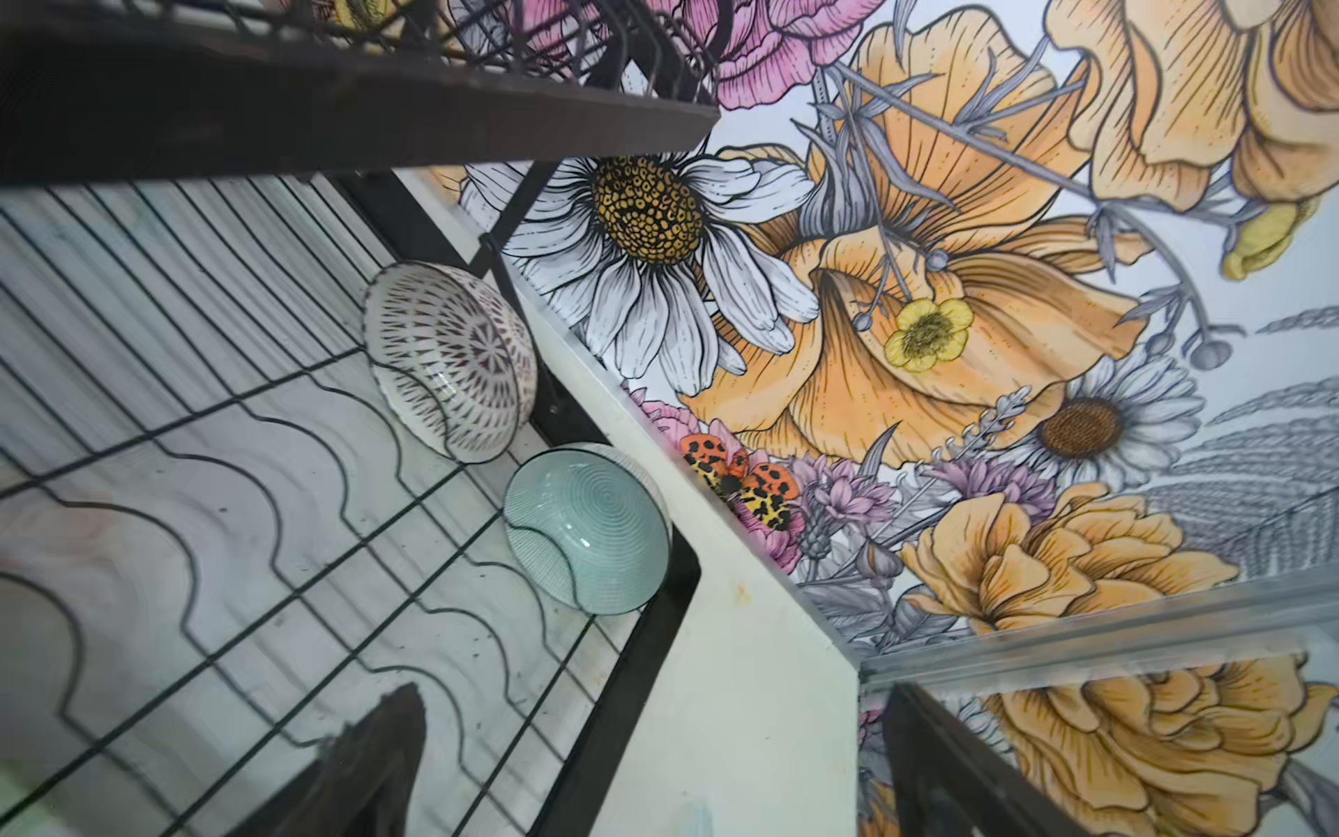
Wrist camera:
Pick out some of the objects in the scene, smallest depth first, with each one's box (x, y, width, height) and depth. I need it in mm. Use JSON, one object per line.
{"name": "black wire dish rack", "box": [0, 0, 716, 837], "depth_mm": 209}
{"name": "white patterned bowl", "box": [364, 262, 173, 200], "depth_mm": 316}
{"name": "teal bowl", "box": [504, 446, 166, 168], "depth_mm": 317}

